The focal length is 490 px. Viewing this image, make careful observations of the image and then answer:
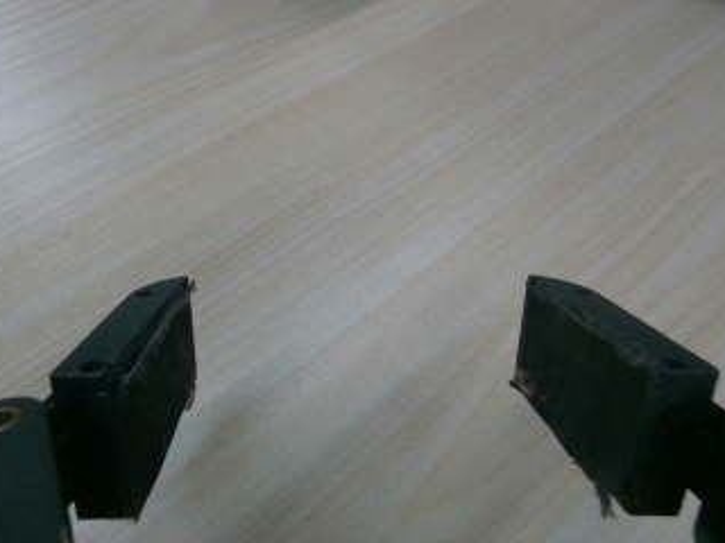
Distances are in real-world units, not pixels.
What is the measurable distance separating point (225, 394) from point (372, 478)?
0.133 ft

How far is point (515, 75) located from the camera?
0.654 ft

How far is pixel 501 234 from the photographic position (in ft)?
0.510

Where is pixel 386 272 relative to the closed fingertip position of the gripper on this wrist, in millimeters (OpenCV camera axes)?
(7, -7, 30)

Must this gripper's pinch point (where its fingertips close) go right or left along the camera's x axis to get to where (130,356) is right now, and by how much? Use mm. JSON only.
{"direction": "left", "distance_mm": 33}

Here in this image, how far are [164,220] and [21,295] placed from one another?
0.044 meters

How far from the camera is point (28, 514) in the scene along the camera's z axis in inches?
1.76

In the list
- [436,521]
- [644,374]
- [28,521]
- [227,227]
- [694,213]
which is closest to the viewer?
[28,521]

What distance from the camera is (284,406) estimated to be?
12.0cm

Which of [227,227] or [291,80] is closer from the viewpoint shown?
[227,227]

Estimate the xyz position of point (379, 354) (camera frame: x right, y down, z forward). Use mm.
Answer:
(4, 22, 130)

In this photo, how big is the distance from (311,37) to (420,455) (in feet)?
0.545

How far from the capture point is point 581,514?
0.115m

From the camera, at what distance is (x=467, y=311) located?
0.140m

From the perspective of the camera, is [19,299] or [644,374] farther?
[19,299]

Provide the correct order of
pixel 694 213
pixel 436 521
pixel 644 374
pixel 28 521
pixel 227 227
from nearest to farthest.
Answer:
pixel 28 521 < pixel 644 374 < pixel 436 521 < pixel 227 227 < pixel 694 213

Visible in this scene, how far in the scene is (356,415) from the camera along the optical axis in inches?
4.75

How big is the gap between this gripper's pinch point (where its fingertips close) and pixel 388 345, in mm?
23

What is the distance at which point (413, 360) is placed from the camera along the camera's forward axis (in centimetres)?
13.0

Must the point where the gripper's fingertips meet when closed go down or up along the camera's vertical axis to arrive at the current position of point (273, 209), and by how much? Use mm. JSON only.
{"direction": "up", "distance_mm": 27}

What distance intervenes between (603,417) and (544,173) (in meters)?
0.113

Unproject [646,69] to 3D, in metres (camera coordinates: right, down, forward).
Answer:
(0.115, -0.083, 0.210)

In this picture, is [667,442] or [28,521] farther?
[667,442]

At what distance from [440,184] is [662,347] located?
0.331 ft

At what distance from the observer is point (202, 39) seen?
0.633 feet

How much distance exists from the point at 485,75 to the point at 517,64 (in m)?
0.017

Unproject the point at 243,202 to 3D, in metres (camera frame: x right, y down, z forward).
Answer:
(-0.037, -0.022, 0.151)
